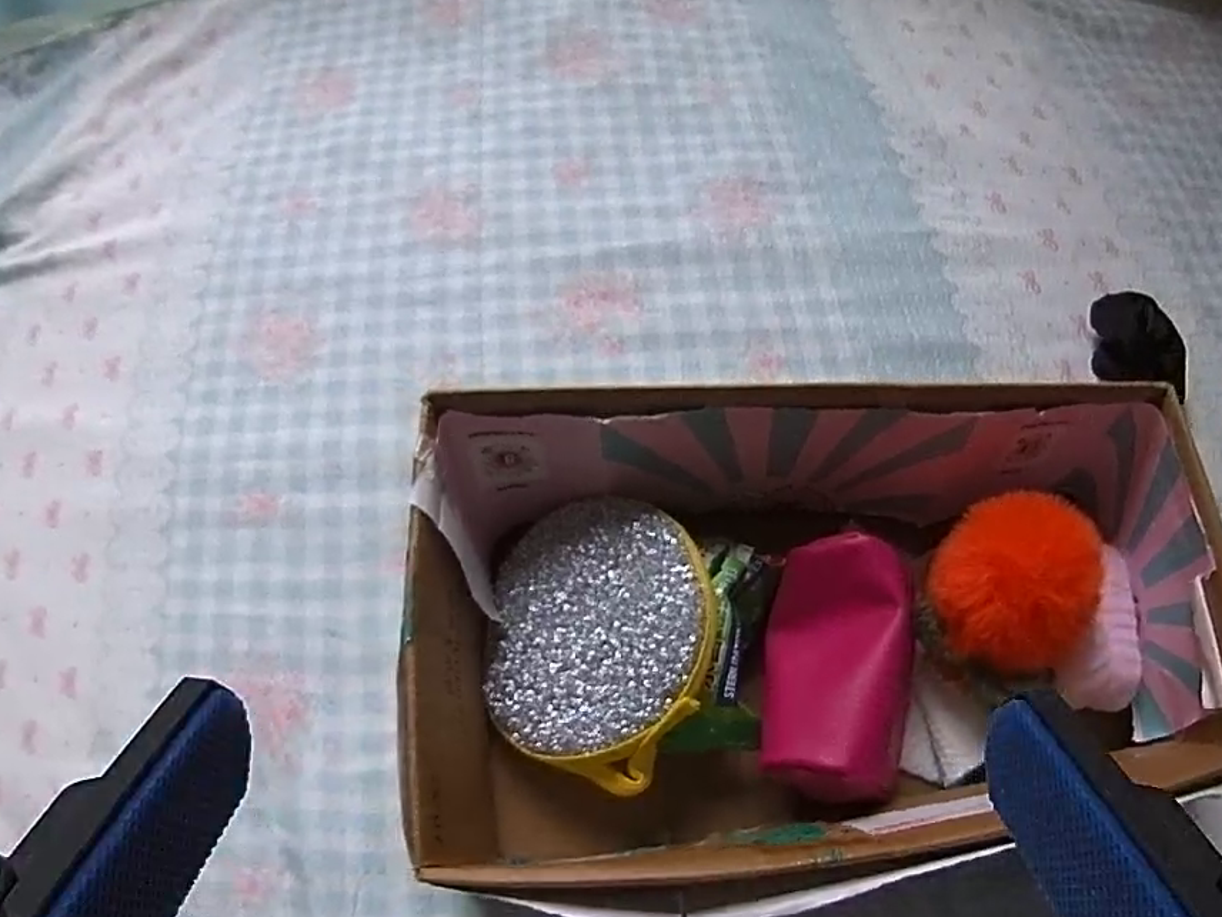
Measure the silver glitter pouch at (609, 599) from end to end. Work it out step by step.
Actual span ≈ 11.0 cm
Opposite edges: (571, 772), (632, 501)
Span in the image = √((632 - 571)² + (772 - 501)²) = 278 px
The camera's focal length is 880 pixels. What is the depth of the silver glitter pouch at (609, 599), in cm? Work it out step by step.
Distance = focal length · actual span / span in the image = 880 · 11.0 / 278 = 34.8 cm
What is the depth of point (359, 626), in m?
0.382
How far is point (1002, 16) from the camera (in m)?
0.602
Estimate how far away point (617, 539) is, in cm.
34.8
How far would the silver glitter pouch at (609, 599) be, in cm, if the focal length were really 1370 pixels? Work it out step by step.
Distance = focal length · actual span / span in the image = 1370 · 11.0 / 278 = 54.2 cm
